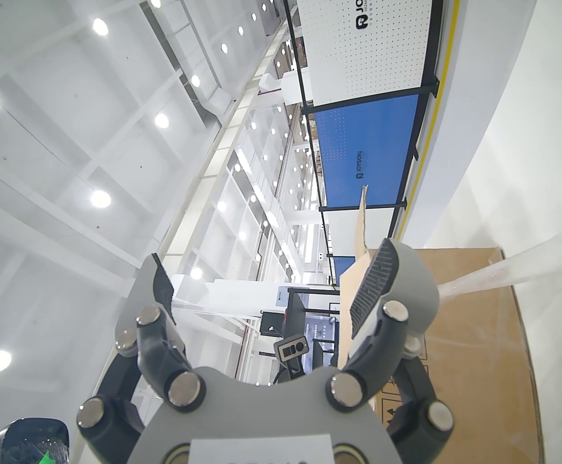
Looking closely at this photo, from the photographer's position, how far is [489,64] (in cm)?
101.6

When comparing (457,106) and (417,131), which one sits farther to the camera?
(417,131)

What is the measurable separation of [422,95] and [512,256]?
236.9 centimetres

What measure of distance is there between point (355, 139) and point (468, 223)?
2.352 m

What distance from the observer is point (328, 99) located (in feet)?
6.818

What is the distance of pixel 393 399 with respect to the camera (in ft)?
0.753

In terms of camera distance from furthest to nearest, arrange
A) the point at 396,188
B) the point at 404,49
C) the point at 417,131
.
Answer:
1. the point at 396,188
2. the point at 417,131
3. the point at 404,49

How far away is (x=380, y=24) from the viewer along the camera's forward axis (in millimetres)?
1528

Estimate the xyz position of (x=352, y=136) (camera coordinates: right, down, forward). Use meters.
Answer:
(0.793, -1.059, 2.359)

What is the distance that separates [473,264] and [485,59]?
5.049 ft

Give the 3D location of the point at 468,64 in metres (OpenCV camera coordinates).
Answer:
(1.175, -1.040, 1.209)

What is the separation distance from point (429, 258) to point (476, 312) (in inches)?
3.00

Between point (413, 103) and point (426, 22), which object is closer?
point (426, 22)

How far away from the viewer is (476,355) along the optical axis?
21.9 centimetres

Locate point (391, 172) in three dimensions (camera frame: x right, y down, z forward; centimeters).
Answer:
(136.7, -74.2, 265.4)

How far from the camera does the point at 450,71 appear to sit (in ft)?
4.804

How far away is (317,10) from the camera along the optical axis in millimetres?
1515

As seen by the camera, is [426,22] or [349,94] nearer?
[426,22]

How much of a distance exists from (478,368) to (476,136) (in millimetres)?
1616

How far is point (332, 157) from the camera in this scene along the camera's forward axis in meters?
2.613

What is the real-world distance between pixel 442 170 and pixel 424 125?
0.666 m

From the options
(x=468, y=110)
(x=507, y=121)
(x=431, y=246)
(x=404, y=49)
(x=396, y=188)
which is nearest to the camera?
(x=507, y=121)

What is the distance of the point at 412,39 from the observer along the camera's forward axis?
1.575m
